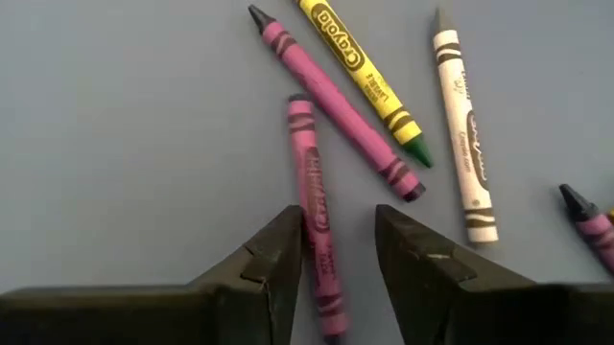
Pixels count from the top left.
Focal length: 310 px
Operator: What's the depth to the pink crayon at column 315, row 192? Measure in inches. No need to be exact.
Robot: 4
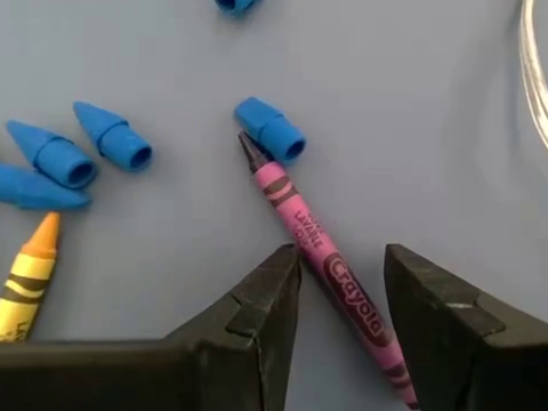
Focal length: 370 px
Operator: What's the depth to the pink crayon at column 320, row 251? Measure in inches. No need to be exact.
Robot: 4
